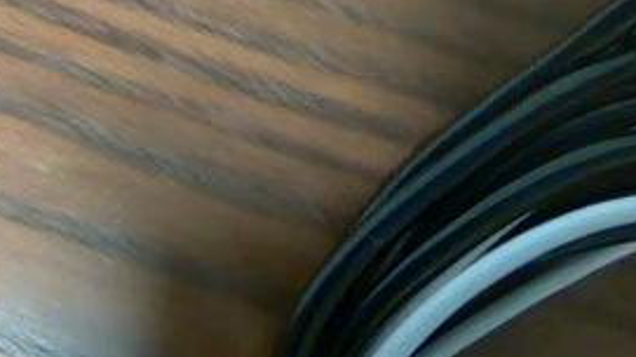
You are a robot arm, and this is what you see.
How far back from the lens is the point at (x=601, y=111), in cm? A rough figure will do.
The depth is 9 cm.
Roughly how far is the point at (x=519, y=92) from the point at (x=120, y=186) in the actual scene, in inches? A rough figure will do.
Just about 2 in.
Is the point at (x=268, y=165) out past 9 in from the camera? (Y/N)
N
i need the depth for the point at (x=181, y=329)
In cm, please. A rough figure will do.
Depth: 10 cm.
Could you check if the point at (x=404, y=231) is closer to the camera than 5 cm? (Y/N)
N
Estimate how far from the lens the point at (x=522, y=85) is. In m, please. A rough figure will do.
It's 0.09 m away.
